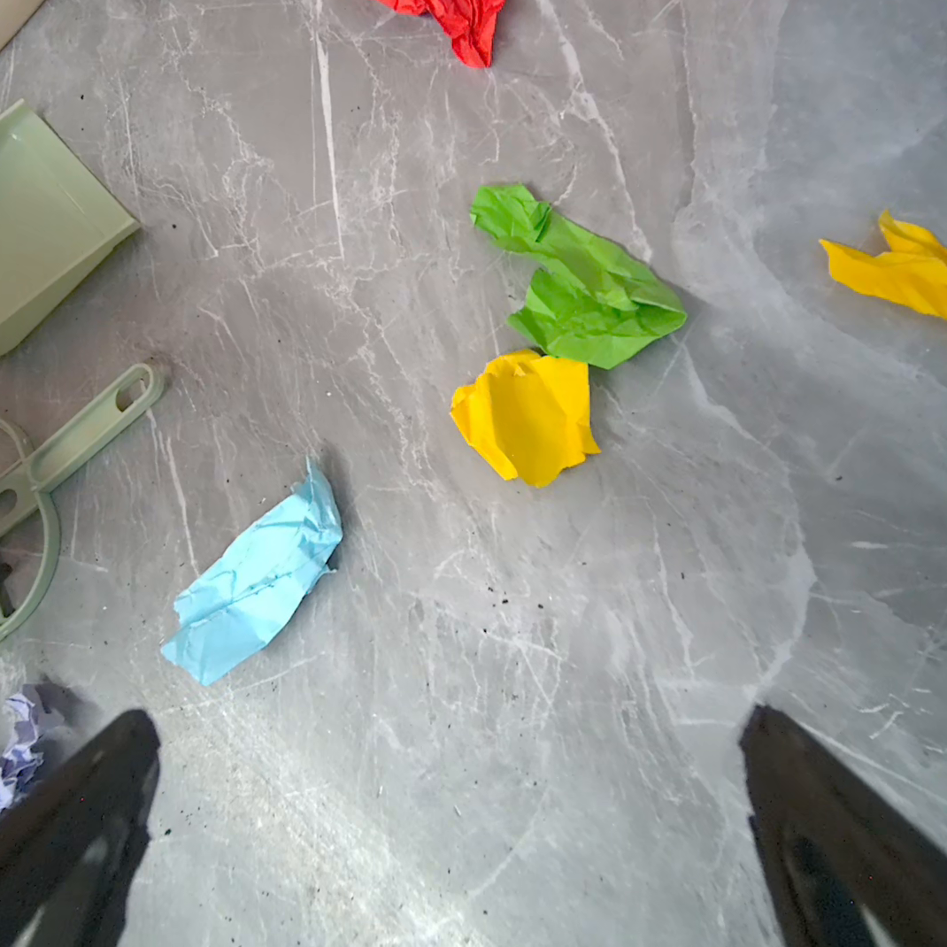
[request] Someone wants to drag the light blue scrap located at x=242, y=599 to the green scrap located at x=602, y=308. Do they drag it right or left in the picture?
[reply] right
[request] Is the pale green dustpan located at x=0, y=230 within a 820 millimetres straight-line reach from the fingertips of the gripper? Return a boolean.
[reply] True
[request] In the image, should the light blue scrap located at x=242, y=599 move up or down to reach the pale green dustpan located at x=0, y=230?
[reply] up
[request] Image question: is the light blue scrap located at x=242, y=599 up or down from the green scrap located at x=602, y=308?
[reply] down
